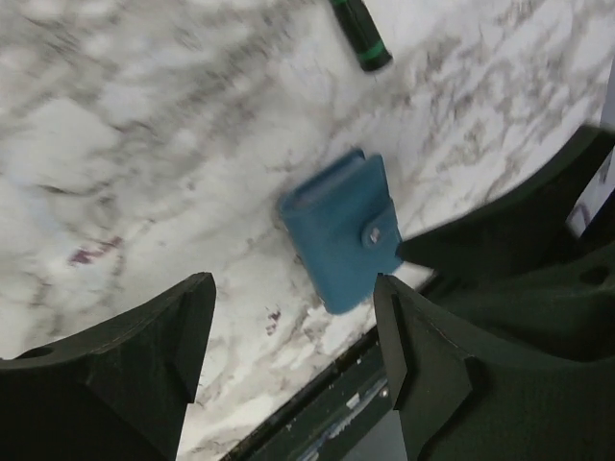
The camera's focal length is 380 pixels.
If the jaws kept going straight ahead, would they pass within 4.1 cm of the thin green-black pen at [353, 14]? No
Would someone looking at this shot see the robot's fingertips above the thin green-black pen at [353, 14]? No
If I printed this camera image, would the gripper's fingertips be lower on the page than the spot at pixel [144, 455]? No
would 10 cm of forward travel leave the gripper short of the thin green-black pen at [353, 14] Yes
